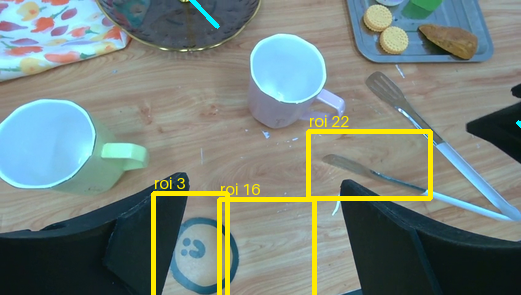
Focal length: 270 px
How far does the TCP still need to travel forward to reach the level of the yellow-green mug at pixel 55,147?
Approx. 103 millimeters.
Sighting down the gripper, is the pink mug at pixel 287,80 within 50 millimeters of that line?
No.
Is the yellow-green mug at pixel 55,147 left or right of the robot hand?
Left.
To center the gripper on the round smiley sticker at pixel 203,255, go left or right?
Left.
